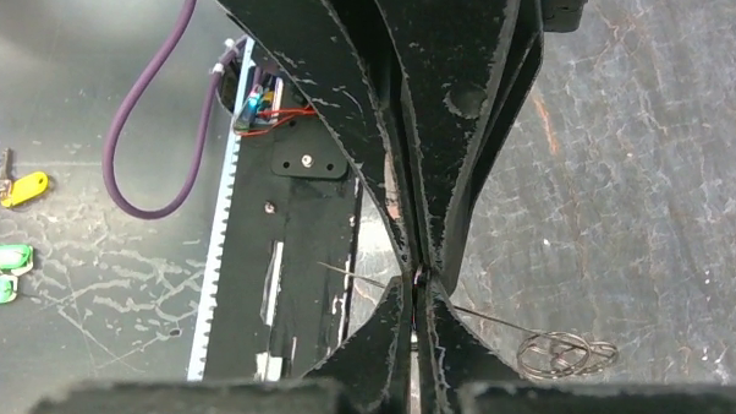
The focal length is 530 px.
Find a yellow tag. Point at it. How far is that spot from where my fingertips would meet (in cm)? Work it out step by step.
Where the fingertips would meet: pixel (416, 286), depth ≈ 15.0 cm
Yellow tag: pixel (29, 185), depth ≈ 48.6 cm
Forward = object depth - fingertip depth = 48.6 - 15.0 = 33.6 cm
Right of the fingertips ≈ -36.2 cm
Down from the fingertips ≈ -5.5 cm
Straight-line distance = sqrt(forward^2 + right^2 + down^2) = sqrt(33.6^2 + (-36.2)^2 + (-5.5)^2) = 49.7 cm
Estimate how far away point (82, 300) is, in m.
0.46
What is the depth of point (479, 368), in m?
0.08
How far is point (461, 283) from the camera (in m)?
0.44
